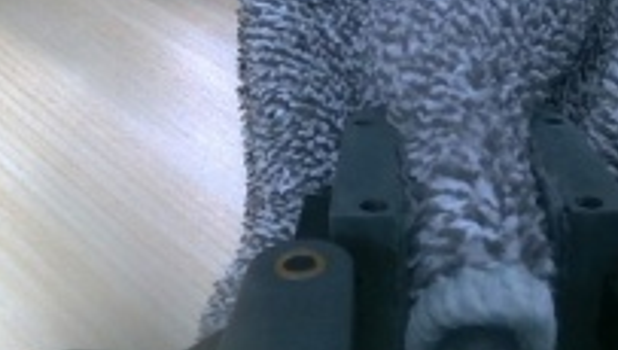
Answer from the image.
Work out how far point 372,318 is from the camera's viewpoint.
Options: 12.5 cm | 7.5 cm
7.5 cm
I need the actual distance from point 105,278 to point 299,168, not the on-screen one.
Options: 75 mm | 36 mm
75 mm
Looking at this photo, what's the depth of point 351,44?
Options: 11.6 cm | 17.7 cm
11.6 cm
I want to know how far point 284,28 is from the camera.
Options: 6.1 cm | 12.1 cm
12.1 cm
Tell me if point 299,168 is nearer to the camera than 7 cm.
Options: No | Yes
No
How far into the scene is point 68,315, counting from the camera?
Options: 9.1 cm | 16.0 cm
16.0 cm
